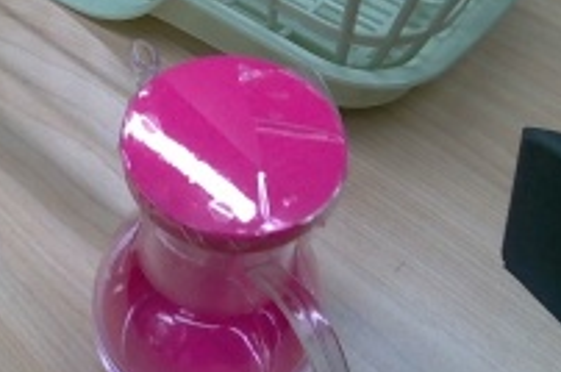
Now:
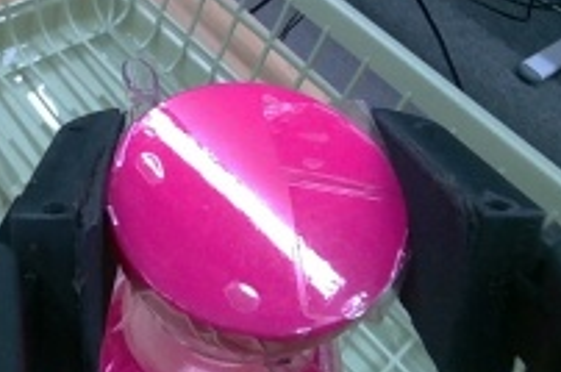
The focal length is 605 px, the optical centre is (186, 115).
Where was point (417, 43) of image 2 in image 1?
out of view
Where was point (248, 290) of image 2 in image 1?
moved
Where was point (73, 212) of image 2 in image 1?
on the gripper
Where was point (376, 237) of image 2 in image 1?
on the gripper
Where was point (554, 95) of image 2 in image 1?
out of view
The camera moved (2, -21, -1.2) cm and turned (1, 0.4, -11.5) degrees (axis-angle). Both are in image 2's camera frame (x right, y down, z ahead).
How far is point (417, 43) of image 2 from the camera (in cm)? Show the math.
Same point in image 1: out of view, so can't triangulate
Estimated depth: about 156.5 cm
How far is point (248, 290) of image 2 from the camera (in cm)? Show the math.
Same point in image 1: it moved, so can't triangulate
Estimated depth: about 7.7 cm
